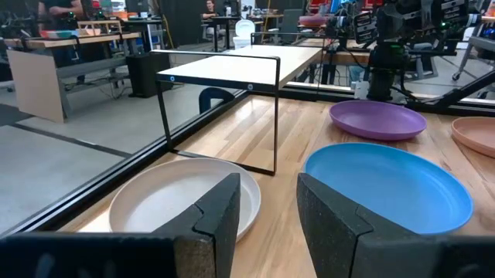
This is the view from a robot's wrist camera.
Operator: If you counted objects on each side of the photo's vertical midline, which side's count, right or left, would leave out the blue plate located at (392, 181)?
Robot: left
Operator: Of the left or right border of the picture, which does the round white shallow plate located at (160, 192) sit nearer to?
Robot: left
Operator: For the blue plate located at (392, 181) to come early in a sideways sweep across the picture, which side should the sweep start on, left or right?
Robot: right
